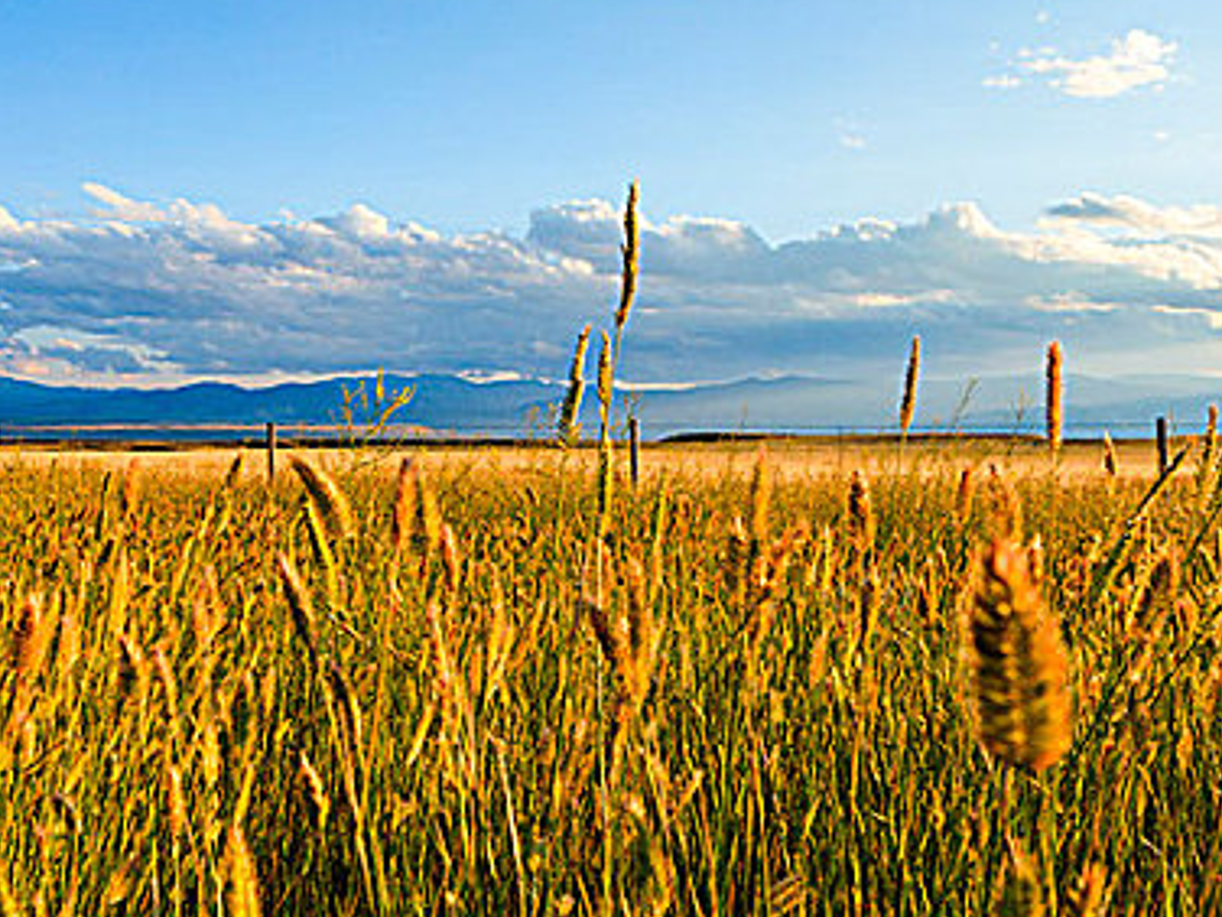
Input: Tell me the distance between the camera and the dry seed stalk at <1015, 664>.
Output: About 28.9 centimetres
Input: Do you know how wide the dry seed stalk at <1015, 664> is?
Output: About 1.9 centimetres
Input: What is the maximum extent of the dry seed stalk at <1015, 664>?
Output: About 4.7 centimetres
